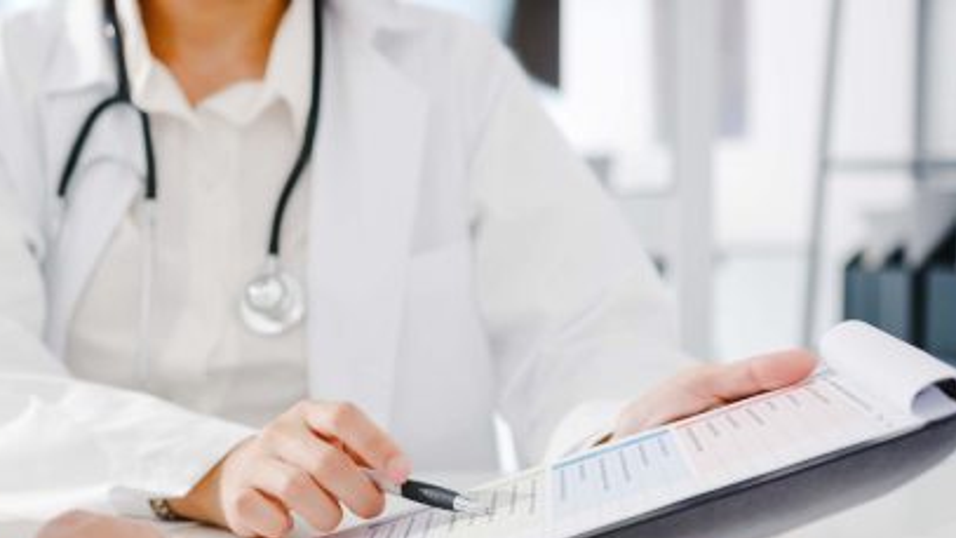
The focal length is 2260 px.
Would a 0.038 m slot accommodate the stethoscope chest piece widthwise? (Y/N) -> N
how far away is the stethoscope chest piece from the camera in this shot
(in m) Number only. -> 1.77
